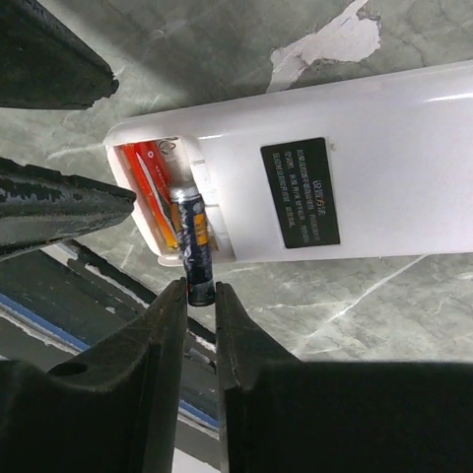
the dark battery/the black label at pixel <297, 168> closer to jaws ... dark battery
